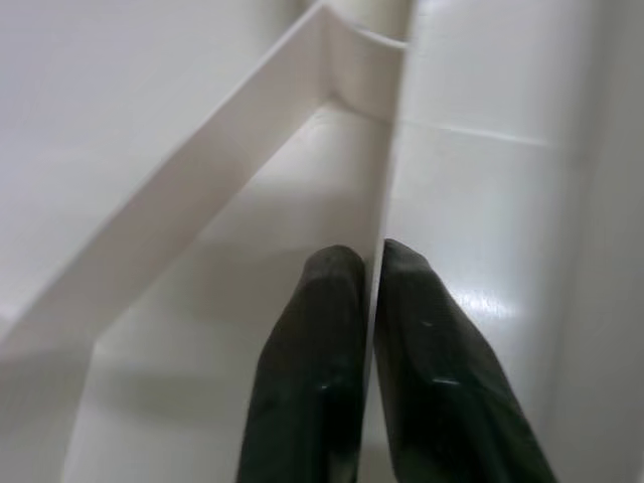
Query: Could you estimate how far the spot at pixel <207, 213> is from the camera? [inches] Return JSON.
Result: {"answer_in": 4.7}
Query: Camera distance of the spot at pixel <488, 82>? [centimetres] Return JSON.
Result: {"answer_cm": 13.2}
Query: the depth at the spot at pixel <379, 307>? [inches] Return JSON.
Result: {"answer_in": 2.9}
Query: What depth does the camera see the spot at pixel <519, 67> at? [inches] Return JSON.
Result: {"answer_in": 5.2}
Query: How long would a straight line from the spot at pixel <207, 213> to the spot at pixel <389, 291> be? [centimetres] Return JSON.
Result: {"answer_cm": 6.8}
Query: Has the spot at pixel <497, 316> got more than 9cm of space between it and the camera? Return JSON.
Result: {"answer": true}
